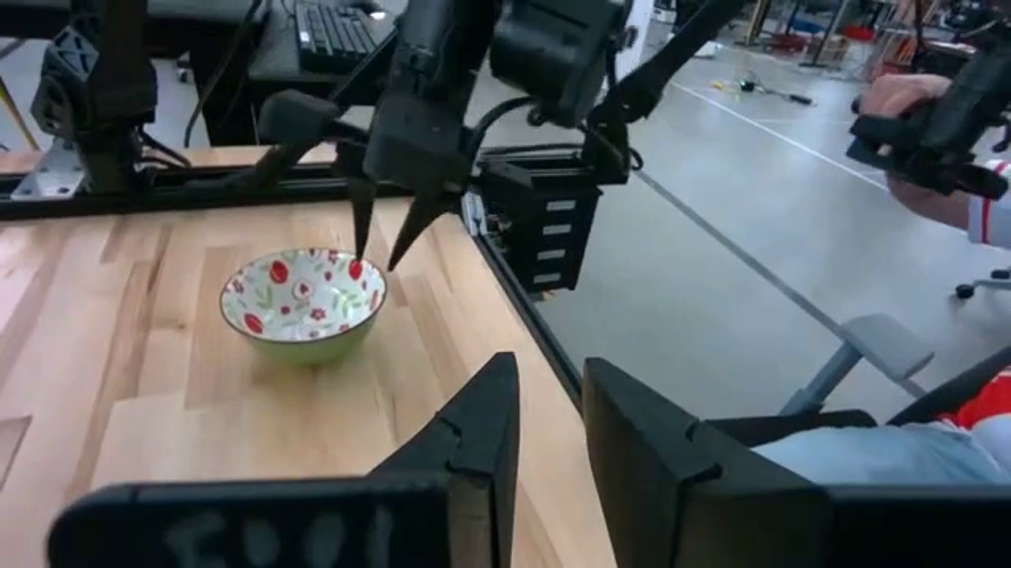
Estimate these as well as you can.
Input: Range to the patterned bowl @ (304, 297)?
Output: roughly 43.3cm
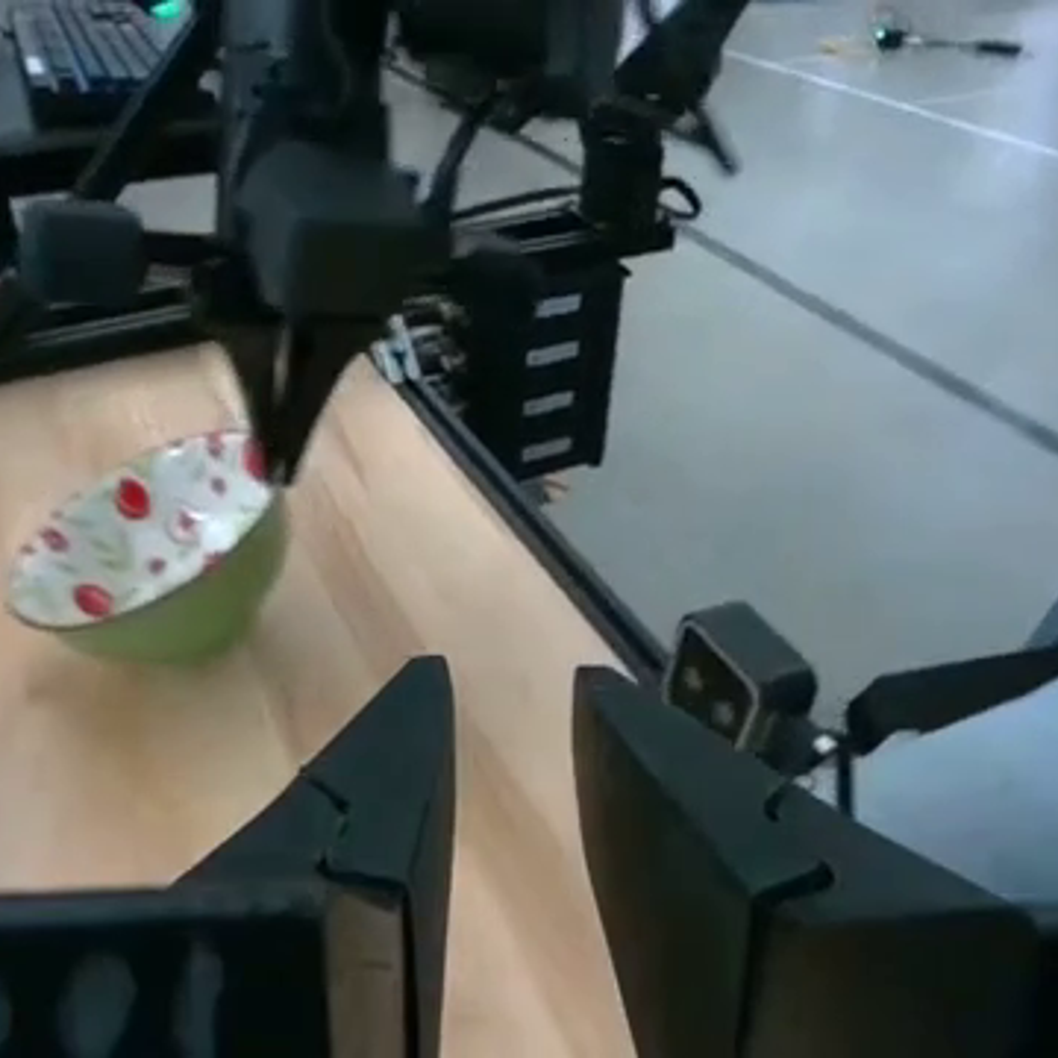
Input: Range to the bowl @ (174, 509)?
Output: roughly 42.7cm
